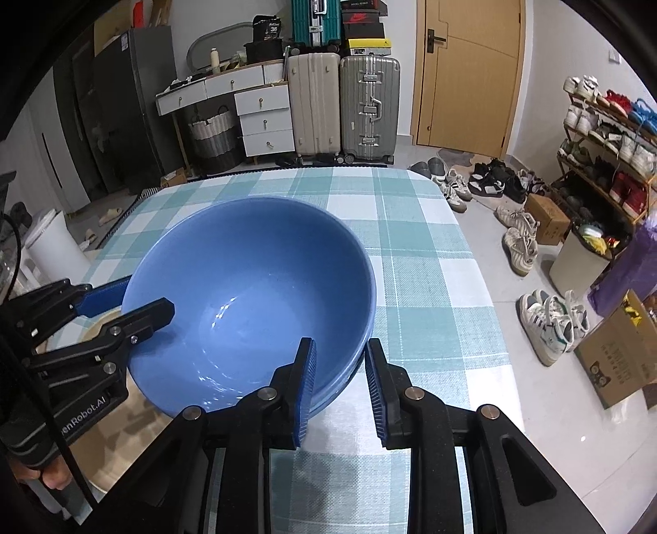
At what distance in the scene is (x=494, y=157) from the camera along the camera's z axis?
2.04 meters

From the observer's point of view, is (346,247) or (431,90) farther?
(431,90)

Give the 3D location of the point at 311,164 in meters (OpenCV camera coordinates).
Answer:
(-0.215, -0.844, 1.662)

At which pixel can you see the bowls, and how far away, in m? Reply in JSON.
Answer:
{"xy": [251, 296], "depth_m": 0.221}

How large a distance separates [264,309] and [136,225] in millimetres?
498

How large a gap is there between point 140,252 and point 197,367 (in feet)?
1.18

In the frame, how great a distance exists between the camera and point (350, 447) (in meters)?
0.18

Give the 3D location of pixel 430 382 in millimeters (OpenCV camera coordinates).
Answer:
(86, 96, 219)

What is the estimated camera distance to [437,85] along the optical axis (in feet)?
5.19

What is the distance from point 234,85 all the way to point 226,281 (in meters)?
1.79

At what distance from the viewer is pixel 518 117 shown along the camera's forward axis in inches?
63.57

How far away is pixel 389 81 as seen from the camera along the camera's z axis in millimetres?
1201

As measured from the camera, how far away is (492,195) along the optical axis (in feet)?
4.56

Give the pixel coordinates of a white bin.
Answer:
[53, 247]

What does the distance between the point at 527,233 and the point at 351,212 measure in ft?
3.72

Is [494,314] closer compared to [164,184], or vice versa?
[494,314]

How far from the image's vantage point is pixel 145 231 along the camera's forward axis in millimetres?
414

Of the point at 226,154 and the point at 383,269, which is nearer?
the point at 383,269

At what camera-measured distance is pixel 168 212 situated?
455 millimetres
